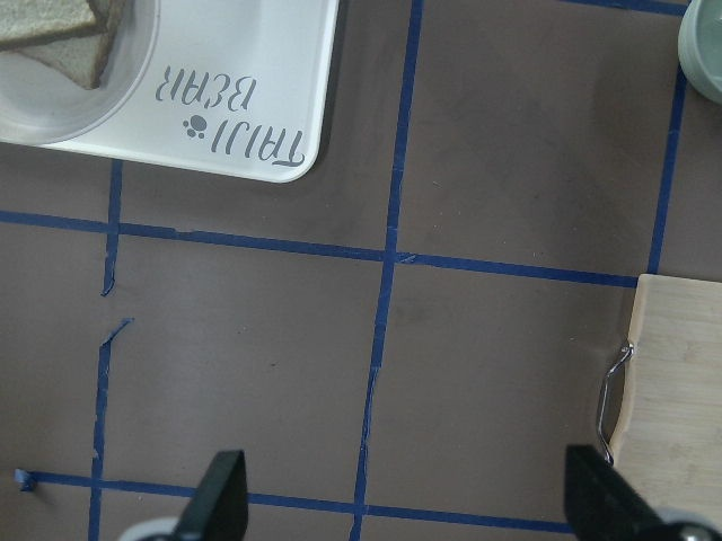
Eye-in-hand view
(1) How far must the end effector travel sideways and vertically to aim directly at the bread at 28,21?
A: right: 26.8 centimetres, down: 22.0 centimetres B: left: 26.8 centimetres, up: 22.0 centimetres C: left: 26.8 centimetres, down: 22.0 centimetres D: right: 26.8 centimetres, up: 22.0 centimetres
Solution: B: left: 26.8 centimetres, up: 22.0 centimetres
(2) In the end effector's frame, what displacement reaches the plate at 46,109?
A: right: 27.1 centimetres, up: 15.8 centimetres, forward: 28.4 centimetres B: right: 27.1 centimetres, down: 15.8 centimetres, forward: 28.4 centimetres C: left: 27.1 centimetres, down: 15.8 centimetres, forward: 28.4 centimetres D: left: 27.1 centimetres, up: 15.8 centimetres, forward: 28.4 centimetres
Solution: D: left: 27.1 centimetres, up: 15.8 centimetres, forward: 28.4 centimetres
(3) How much further along its pointing direction must the tool tip go to reach the level of the bread at 28,21?
A: 26.2 centimetres B: 14.2 centimetres C: 7.7 centimetres
Solution: A: 26.2 centimetres
